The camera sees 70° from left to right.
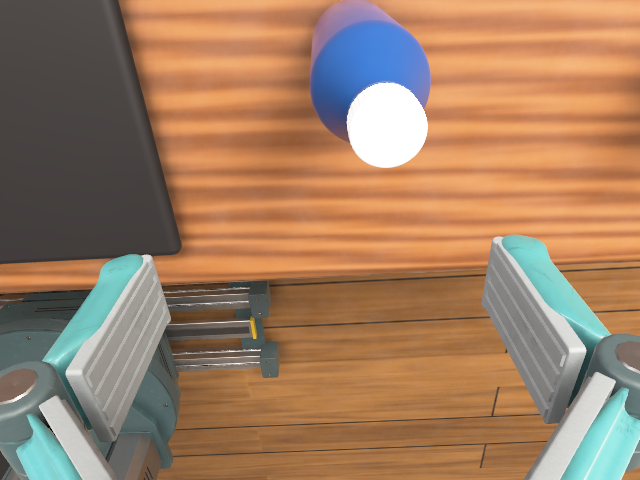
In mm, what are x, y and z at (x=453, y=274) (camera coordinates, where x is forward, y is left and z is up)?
(1053, -310, -80)

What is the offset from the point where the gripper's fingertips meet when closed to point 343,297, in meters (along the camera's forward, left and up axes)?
(0.951, -0.056, -0.127)

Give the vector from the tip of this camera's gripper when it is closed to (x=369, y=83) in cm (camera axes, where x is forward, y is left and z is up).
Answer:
(6.7, -2.1, 8.1)

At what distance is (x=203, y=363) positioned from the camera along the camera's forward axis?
1.15 meters

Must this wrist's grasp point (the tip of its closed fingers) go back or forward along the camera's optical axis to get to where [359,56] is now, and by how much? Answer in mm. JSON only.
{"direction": "forward", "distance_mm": 79}

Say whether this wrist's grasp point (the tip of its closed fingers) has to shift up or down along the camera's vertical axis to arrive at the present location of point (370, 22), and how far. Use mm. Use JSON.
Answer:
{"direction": "up", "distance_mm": 120}

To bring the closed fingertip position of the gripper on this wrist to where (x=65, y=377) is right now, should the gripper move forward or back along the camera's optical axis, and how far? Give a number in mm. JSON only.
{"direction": "back", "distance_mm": 37}

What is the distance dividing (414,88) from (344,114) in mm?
36

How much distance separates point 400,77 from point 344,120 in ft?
0.11

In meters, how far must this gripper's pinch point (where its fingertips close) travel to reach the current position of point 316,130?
0.29

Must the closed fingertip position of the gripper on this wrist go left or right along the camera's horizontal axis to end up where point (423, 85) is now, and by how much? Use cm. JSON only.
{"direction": "right", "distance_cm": 5.1}

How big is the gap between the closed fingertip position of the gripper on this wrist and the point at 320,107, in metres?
0.13

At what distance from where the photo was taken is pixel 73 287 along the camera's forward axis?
1.654 ft

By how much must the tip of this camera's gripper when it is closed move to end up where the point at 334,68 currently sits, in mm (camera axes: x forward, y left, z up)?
(87, -6, 95)

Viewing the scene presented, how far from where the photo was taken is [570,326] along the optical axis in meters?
0.10

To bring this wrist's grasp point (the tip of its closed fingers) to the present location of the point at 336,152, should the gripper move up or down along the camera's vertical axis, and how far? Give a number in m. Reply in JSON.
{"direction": "up", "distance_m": 0.092}

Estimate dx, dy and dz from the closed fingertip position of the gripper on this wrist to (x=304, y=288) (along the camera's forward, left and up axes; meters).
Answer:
(0.936, 0.037, -0.103)

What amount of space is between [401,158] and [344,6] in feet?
0.57

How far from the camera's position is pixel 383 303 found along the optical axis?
3.601 feet

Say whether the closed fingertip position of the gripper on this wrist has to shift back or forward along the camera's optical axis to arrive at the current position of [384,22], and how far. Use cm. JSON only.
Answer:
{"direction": "forward", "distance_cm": 9.2}
